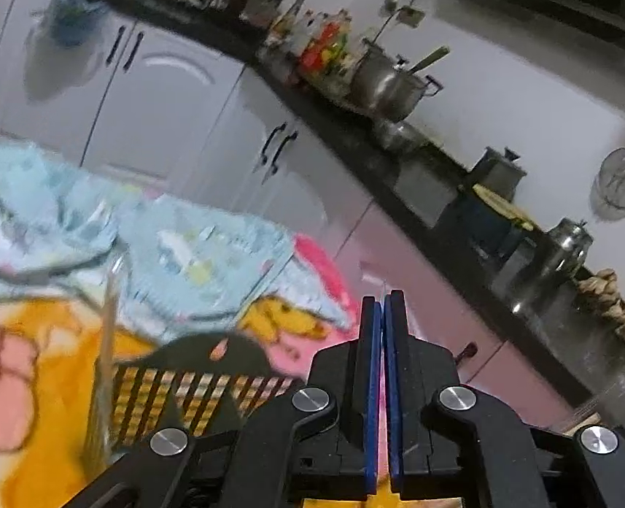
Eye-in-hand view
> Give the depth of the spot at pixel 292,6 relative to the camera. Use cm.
About 176.1 cm
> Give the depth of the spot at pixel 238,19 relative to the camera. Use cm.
About 166.5 cm
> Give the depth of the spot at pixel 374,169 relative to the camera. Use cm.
About 86.9 cm
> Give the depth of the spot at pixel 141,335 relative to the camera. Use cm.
About 45.5 cm
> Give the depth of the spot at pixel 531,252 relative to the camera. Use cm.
About 98.3 cm
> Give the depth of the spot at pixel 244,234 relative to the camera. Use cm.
About 74.9 cm
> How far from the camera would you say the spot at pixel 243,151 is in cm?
About 133.0 cm
